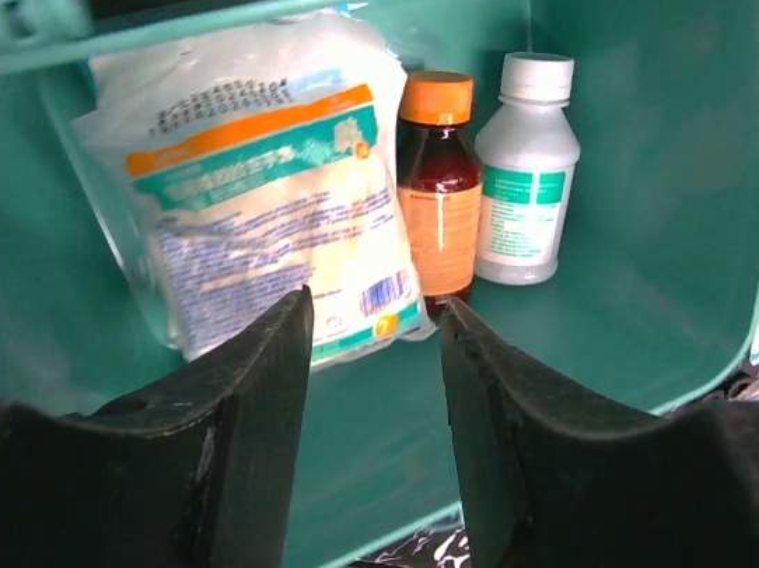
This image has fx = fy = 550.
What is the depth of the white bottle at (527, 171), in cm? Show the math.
Actual size: about 10.0 cm
Endpoints: (527, 53), (527, 283)
Size in the image = 283 - 53 = 230 px
Distance = focal length * actual size / size in the image = 550 * 10.0 / 230 = 23.9 cm
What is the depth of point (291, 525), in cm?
17.4
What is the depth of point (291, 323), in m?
0.123
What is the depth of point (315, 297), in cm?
18.0
